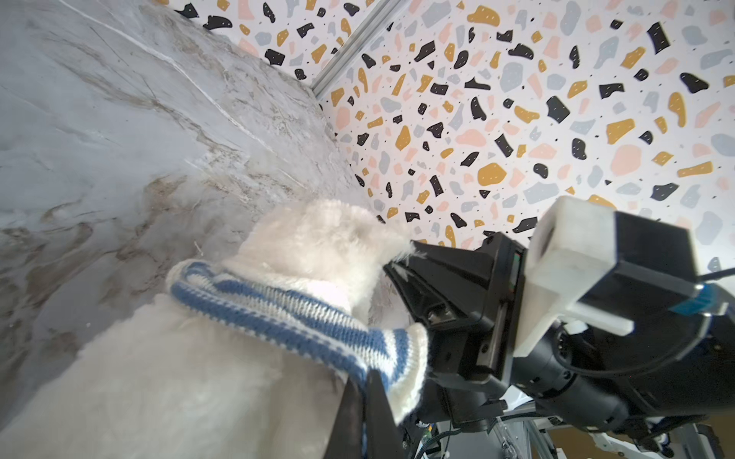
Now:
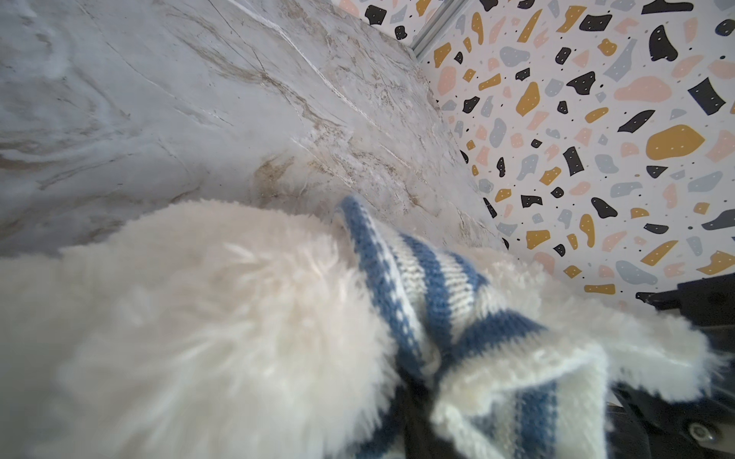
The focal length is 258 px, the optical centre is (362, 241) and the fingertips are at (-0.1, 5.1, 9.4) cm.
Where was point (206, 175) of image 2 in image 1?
[89, 189]
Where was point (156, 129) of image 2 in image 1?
[31, 144]
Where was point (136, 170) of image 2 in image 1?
[6, 181]
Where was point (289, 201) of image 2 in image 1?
[181, 213]
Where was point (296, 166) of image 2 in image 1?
[189, 184]
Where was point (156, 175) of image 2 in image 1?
[30, 187]
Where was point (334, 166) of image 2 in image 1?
[229, 185]
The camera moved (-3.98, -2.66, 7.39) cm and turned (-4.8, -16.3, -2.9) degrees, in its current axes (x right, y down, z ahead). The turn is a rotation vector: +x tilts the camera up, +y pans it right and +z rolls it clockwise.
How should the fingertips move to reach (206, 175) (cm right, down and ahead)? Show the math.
Match in image 1: (89, 189)
Lens distortion: small
With the camera's turn undone = (89, 189) rotated by (4.8, 16.3, 2.9) degrees = (210, 170)
Disparity in y = 170 − 175 = -5 px, too small to triangulate
Estimated depth ≈ 22.1 cm
Right of the camera ≈ -13.3 cm
Down from the camera ≈ -5.3 cm
Offset = (right, down, depth) − fingertips = (-13.3, -5.3, 22.1) − (-0.1, 5.1, 9.4) = (-13.2, -10.4, 12.7) cm
Between the fingers? no
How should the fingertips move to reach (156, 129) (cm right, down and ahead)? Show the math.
Match in image 1: (31, 144)
Lens distortion: small
With the camera's turn undone = (31, 144) rotated by (4.8, 16.3, 2.9) degrees = (174, 134)
Disparity in x = 174 − 156 = 18 px
Pixels from centre = 174 − 362 = -188 px
Depth = (focal length × move right − pixels from centre × move ahead) / disparity = (258 × (-3.98) − (-188) × 7.39) / 18 = (-1026.84 − (-1389.32)) / 18 = 362.48 / 18 = 20.1 cm
Right of the camera ≈ -16.0 cm
Down from the camera ≈ -8.1 cm
Offset = (right, down, depth) − fingertips = (-16.0, -8.1, 20.1) − (-0.1, 5.1, 9.4) = (-15.9, -13.2, 10.7) cm
Between the fingers? no
